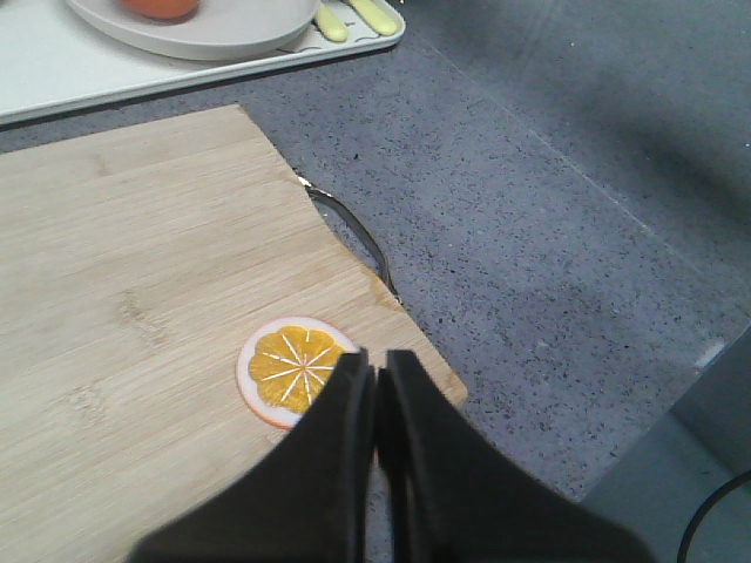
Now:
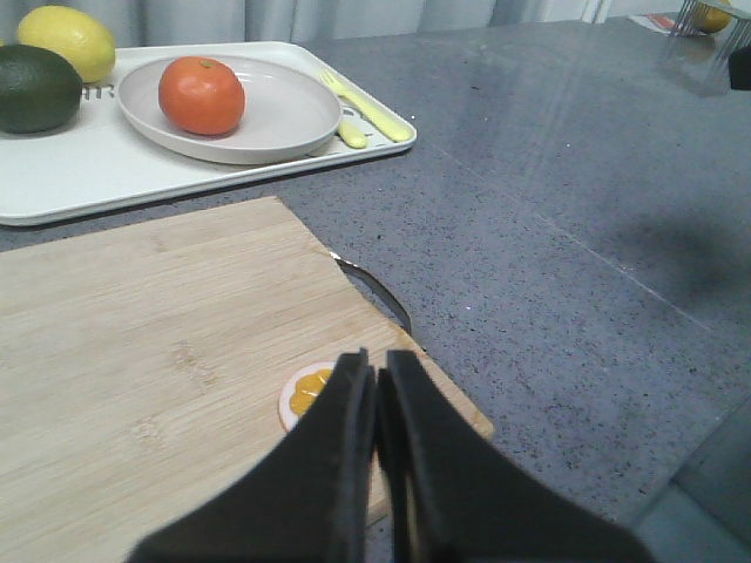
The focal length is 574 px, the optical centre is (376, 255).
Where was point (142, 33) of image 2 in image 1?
out of view
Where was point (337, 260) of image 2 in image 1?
[307, 188]
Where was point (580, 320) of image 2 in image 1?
[567, 261]
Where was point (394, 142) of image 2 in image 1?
[379, 35]
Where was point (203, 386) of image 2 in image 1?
[152, 345]
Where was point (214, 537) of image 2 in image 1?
on the gripper
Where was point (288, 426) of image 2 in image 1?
[246, 394]
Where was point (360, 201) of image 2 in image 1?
[337, 110]
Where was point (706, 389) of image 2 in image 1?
[689, 341]
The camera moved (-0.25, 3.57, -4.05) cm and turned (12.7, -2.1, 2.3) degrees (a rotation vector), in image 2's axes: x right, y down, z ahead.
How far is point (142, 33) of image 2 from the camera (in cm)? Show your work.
Match in image 1: out of view, so can't triangulate
Depth ≈ 67.2 cm
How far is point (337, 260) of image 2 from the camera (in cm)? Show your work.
Match in image 1: (307, 188)
Lens distortion: small
Corrected for the turn = (307, 188) rotated by (-12.7, 2.1, -2.3) degrees = (328, 318)
Shift in y = 318 - 260 = 58 px
Pixels from centre = 318 - 255 = 63 px
Depth = (focal length * move down - pixels from centre * move ahead) / shift = (574 * 3.57 - 63 * (-4.05)) / 58 = (2049.18 - (-255.15)) / 58 = 2304.33 / 58 = 39.7 cm
